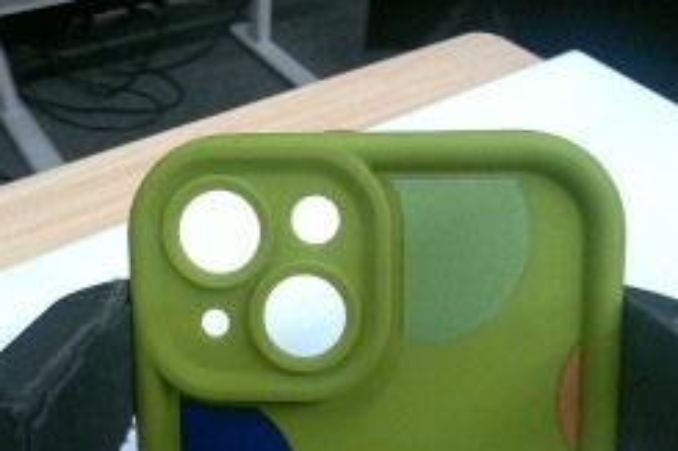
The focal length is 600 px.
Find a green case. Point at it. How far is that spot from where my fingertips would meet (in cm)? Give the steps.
Where the fingertips would meet: at (363, 319), depth ≈ 11.4 cm
Green case: at (380, 272), depth ≈ 8.2 cm
Forward = object depth - fingertip depth = 8.2 - 11.4 = -3.2 cm
Right of the fingertips ≈ 0.0 cm
Down from the fingertips ≈ -0.8 cm
Straight-line distance = sqrt(forward^2 + right^2 + down^2) = sqrt((-3.2)^2 + 0.0^2 + (-0.8)^2) = 3.3 cm
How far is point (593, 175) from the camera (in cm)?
8.2
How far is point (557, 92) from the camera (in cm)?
47.4
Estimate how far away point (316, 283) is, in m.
0.083
